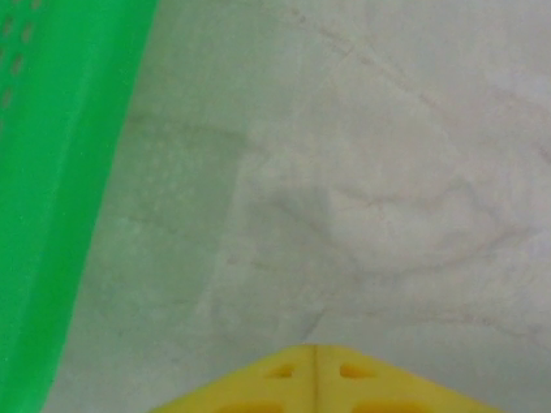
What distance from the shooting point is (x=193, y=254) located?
17.7 cm

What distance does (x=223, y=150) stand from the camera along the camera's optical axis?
17.8cm

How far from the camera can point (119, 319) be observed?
177 mm

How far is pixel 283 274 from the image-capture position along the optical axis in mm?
176

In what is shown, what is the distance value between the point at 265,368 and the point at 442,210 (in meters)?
0.113

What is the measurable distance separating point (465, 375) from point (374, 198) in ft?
0.224

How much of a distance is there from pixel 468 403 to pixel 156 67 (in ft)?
0.489

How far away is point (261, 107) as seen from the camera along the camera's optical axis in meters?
0.178

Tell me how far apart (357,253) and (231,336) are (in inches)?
2.01

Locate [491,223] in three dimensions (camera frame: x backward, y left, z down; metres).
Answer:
(-0.175, -0.076, 0.006)

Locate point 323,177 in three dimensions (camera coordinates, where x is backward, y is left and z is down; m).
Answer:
(-0.177, -0.017, -0.010)

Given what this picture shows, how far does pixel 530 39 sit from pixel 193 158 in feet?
0.422

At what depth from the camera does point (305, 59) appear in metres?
0.178

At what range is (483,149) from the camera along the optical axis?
176 millimetres

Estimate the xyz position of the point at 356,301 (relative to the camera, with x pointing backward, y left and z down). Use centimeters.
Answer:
(-17.5, -2.8, 3.2)

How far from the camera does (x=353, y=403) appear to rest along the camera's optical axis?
7.0 cm

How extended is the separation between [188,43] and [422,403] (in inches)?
5.78

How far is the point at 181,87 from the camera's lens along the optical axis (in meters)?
0.179
